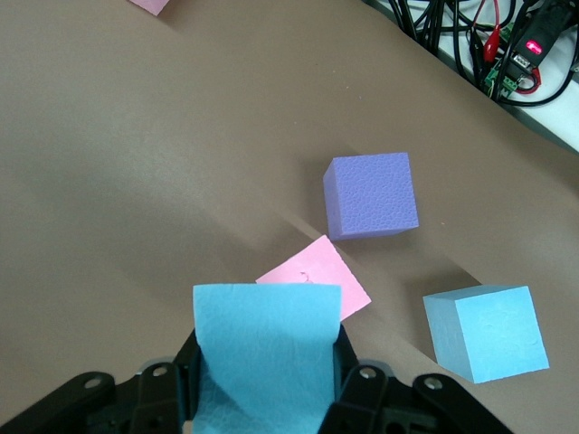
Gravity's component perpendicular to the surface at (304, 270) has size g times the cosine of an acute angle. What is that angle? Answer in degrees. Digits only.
1

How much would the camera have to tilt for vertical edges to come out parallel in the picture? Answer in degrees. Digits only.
80

